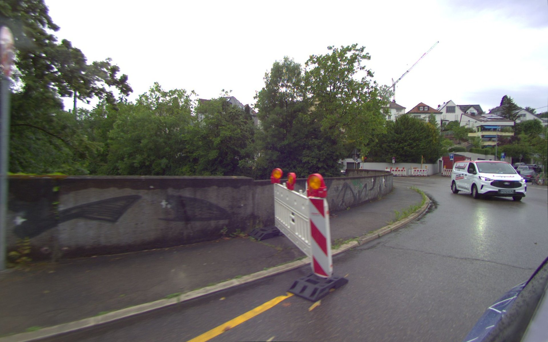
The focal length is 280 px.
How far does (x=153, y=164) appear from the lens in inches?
1646

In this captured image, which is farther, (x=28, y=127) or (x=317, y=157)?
(x=317, y=157)

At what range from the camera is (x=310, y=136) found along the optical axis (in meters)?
30.3

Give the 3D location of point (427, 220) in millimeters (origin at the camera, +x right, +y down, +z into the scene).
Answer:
(4471, 1458, 8084)

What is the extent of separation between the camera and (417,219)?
28.4 ft

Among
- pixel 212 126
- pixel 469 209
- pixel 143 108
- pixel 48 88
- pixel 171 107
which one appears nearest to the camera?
pixel 48 88

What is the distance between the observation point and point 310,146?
31783mm

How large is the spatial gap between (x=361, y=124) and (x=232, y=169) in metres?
19.0

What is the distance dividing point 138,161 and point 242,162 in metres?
18.8

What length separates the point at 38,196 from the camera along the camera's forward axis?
4.11m

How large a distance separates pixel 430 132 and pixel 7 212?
167 ft

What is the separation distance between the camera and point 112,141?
137 ft

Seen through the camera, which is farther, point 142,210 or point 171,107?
point 171,107

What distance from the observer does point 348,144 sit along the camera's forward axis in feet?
168

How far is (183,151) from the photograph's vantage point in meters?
42.2

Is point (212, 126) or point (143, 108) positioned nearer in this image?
point (212, 126)

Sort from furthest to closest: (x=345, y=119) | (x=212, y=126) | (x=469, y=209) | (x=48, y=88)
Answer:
(x=212, y=126) → (x=345, y=119) → (x=469, y=209) → (x=48, y=88)

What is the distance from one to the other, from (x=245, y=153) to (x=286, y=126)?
25.2 ft

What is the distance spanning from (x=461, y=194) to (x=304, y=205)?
519 inches

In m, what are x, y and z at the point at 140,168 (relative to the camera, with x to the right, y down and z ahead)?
(-20.64, 0.17, 45.01)

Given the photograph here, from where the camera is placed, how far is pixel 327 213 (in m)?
8.01

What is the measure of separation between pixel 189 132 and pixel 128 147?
28.2ft

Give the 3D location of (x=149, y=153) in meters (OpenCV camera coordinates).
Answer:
(-18.84, -2.17, 44.06)
